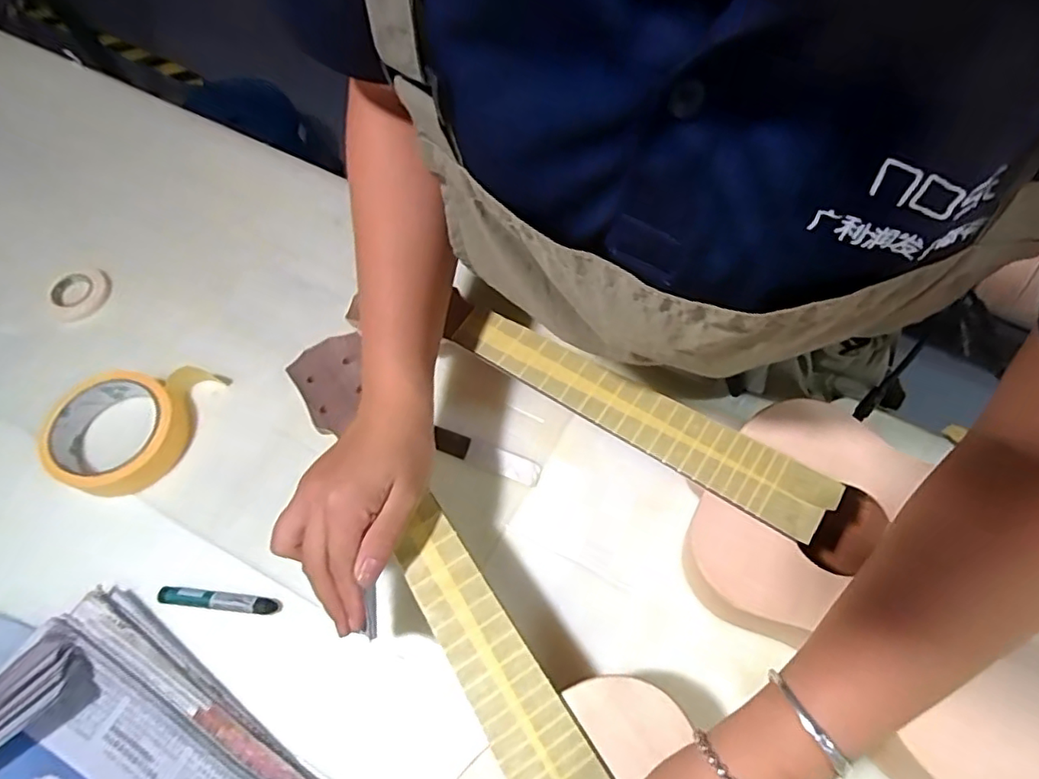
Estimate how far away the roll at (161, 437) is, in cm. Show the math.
Edge pixels: (41, 462), (230, 380)
Real size ≈ 15.5 cm
Size in pixels = √((230 - 41)² + (462 - 380)²) = 206 px
Focal length ≈ 590 px
Depth = focal length · real size / size in pixels = 590 · 15.5 / 206 = 44.4 cm
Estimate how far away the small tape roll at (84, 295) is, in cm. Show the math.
Edge pixels: (48, 295), (110, 295)
Real size ≈ 5.3 cm
Size in pixels = 110 - 48 = 62 px
Depth = focal length · real size / size in pixels = 590 · 5.3 / 62 = 50.4 cm
